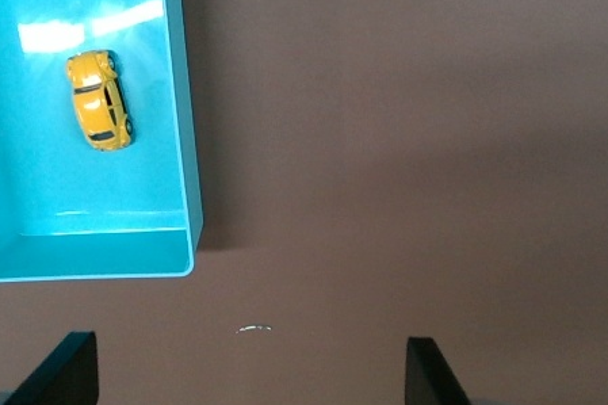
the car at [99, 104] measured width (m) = 0.048
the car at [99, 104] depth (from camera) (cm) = 52.7
